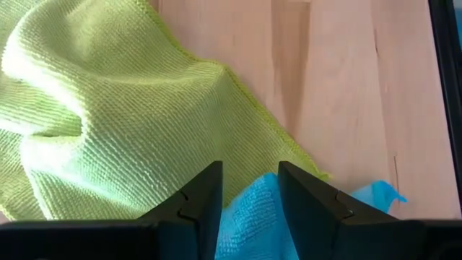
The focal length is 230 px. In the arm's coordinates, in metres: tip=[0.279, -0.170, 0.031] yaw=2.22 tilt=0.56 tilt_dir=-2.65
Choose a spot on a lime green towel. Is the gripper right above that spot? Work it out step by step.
Lime green towel: at (98, 147)
Going straight down, the gripper lands at: (243, 174)
Gap right in the image ≈ -0.074 m
Gap up in the image ≈ 0.011 m
Image right, in the arm's axes = (cos(yaw), sin(yaw)) = (cos(2.22), sin(2.22)) = (-0.605, 0.797)
Image up, in the arm's axes = (-sin(yaw), cos(yaw)) = (-0.797, -0.605)
Move = gap right × image right + gap up × image up = -0.074 × (-0.605, 0.797) + 0.011 × (-0.797, -0.605) = (0.036, -0.066) m
Goal = tip + move = (0.279, -0.170) + (0.036, -0.066) = (0.315, -0.236) m
Distance to move = √(0.036² + (-0.066)²) = 0.075 m
Lined up (within 0.02 m)? 0.075 ≥ 0.02, so no
